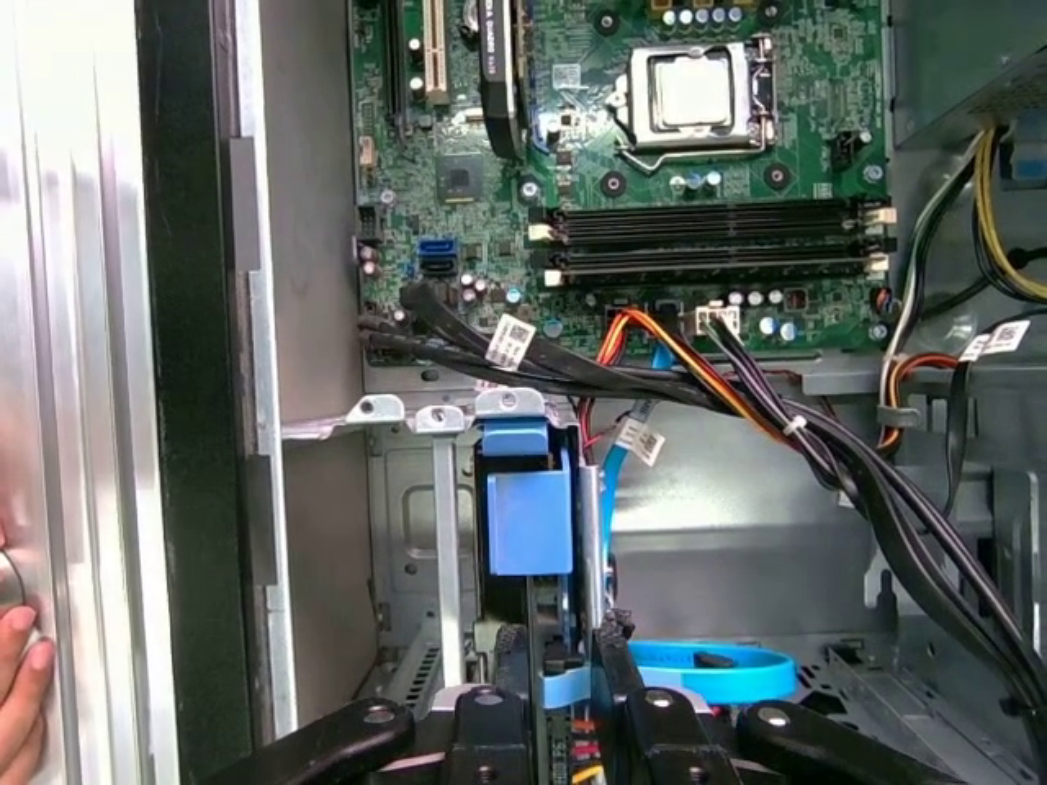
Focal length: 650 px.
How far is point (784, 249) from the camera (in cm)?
28.8
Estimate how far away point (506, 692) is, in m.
0.12
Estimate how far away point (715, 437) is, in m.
0.32
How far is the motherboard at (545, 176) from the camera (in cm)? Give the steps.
True span ≈ 24.3 cm
Edge pixels: (357, 176), (885, 176)
Apparent span = 885 - 357 = 528 px
Depth = focal length · true span / apparent span = 650 · 24.3 / 528 = 29.9 cm
